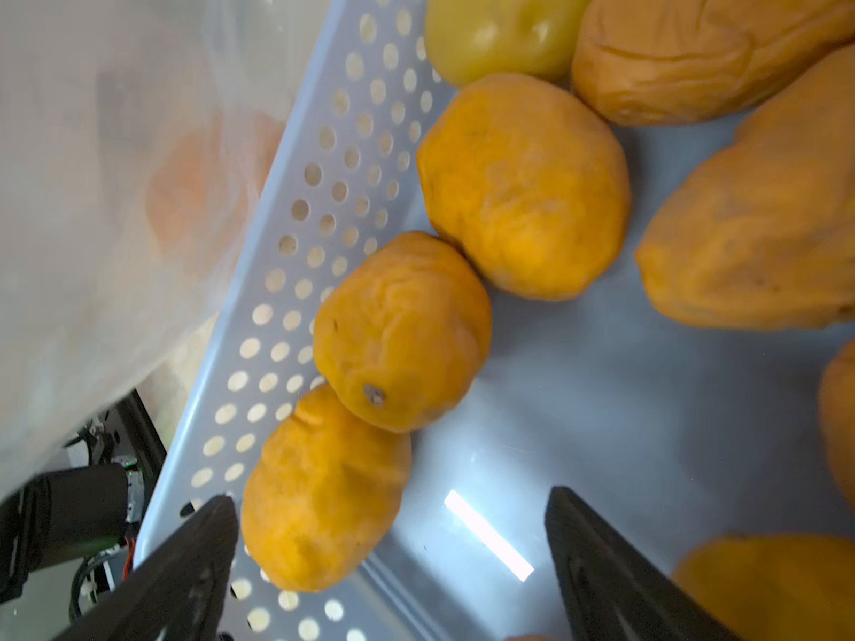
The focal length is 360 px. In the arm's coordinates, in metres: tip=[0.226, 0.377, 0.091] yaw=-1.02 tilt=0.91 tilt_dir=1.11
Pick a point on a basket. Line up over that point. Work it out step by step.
Basket: at (641, 410)
Where the gripper would land: (492, 477)
Error right in the picture: about 0.057 m
Error up in the picture: about 0.026 m
Picture right, in the arm's axes = (cos(yaw), sin(yaw)) = (cos(-1.02), sin(-1.02)) = (0.523, -0.852)
Picture up, in the arm's axes = (-sin(yaw), cos(yaw)) = (0.852, 0.523)
Move = error right * picture right + error up * picture up = 0.057 * (0.523, -0.852) + 0.026 * (0.852, 0.523) = (0.052, -0.035) m
Target = tip + move = (0.226, 0.377) + (0.052, -0.035) = (0.278, 0.342) m
Distance to move = sqrt(0.052^2 + (-0.035)^2) = 0.063 m
Lined up before the move (within 0.02 m)? 0.063 >= 0.02, so no
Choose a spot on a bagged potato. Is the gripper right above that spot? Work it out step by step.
Bagged potato: at (673, 61)
Where the gripper would land: (492, 477)
Error right in the picture: about 0.079 m
Error up in the picture: about 0.113 m
Picture right, in the arm's axes = (cos(yaw), sin(yaw)) = (cos(-1.02), sin(-1.02)) = (0.523, -0.852)
Picture up, in the arm's axes = (-sin(yaw), cos(yaw)) = (0.852, 0.523)
Move = error right * picture right + error up * picture up = 0.079 * (0.523, -0.852) + 0.113 * (0.852, 0.523) = (0.138, -0.008) m
Target = tip + move = (0.226, 0.377) + (0.138, -0.008) = (0.364, 0.369) m
Distance to move = sqrt(0.138^2 + (-0.008)^2) = 0.138 m
Lined up (within 0.02 m)? 0.138 >= 0.02, so no
